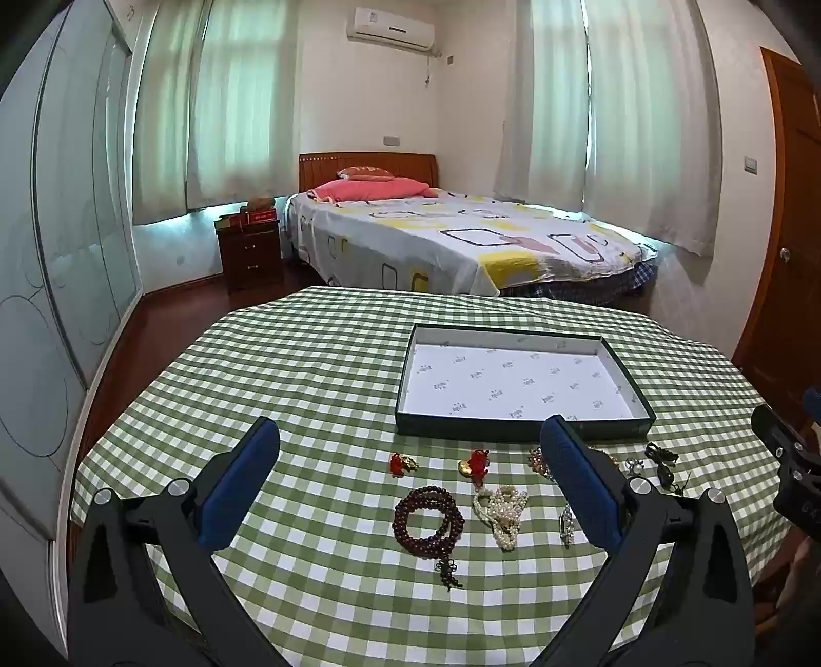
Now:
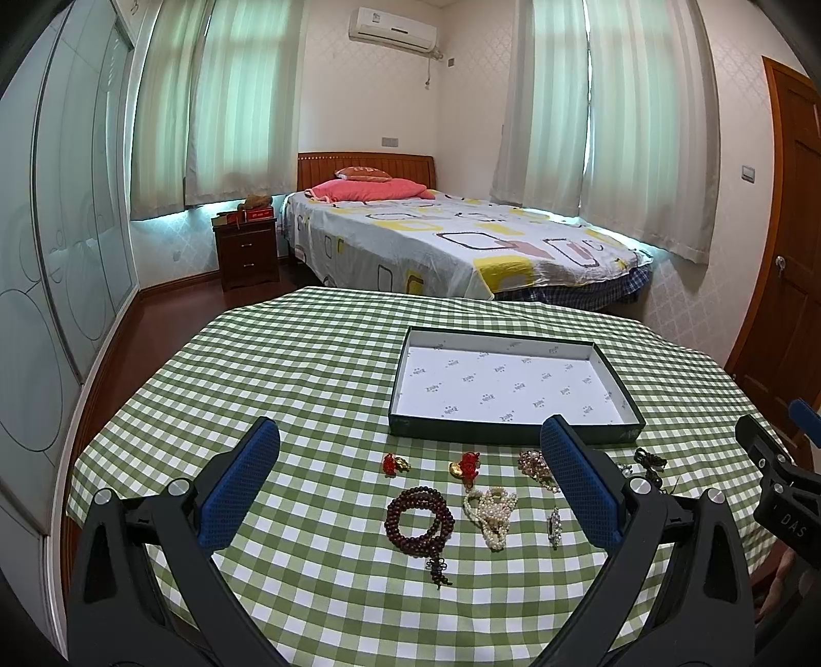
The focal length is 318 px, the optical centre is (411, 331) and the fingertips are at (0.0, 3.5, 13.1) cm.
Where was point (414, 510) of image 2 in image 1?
[422, 510]
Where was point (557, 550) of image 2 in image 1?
[569, 549]
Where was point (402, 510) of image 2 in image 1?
[410, 510]
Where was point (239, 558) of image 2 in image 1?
[244, 561]
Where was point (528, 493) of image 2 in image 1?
[539, 491]
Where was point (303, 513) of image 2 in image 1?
[309, 515]
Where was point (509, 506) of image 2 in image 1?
[520, 504]
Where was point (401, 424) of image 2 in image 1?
[408, 423]
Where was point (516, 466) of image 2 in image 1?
[526, 463]
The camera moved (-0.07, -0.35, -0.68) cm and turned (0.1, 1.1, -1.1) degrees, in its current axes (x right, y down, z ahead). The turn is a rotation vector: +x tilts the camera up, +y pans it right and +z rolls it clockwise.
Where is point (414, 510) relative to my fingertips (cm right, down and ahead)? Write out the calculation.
Same point in image 1: (422, 510)
Lens distortion: too large to triangulate
Depth by eye ≈ 26.5 cm
Right of the camera ≈ 0.3 cm
Down from the camera ≈ 16.9 cm
Offset = (right, down, depth) − fingertips = (0.3, 16.9, 26.5) − (0.0, 3.5, 13.1) = (0.3, 13.4, 13.4) cm
Would the fingertips close on that exact spot? no
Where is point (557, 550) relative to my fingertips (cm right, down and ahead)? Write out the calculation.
Same point in image 1: (569, 549)
Lens distortion: too large to triangulate
Depth by eye ≈ 21.5 cm
Right of the camera ≈ 13.4 cm
Down from the camera ≈ 20.1 cm
Offset = (right, down, depth) − fingertips = (13.4, 20.1, 21.5) − (0.0, 3.5, 13.1) = (13.4, 16.6, 8.4) cm
Would the fingertips close on that exact spot? no
